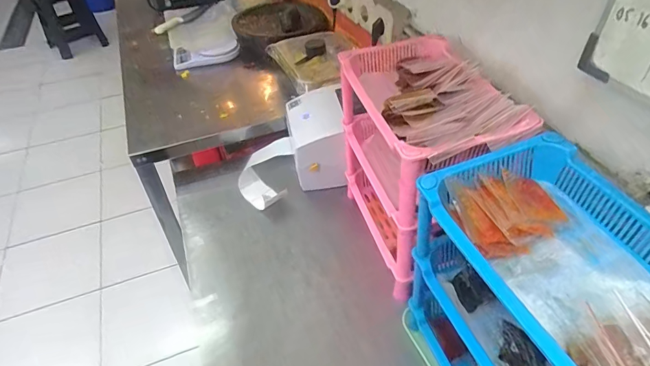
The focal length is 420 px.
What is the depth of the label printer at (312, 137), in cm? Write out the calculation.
Edge pixels: (312, 90), (322, 189)
Actual size ~ 23.4 cm
Size in the image = sqrt((322 - 312)**2 + (189 - 90)**2) = 100 px
Distance = focal length * actual size / size in the image = 420 * 23.4 / 100 = 98.3 cm
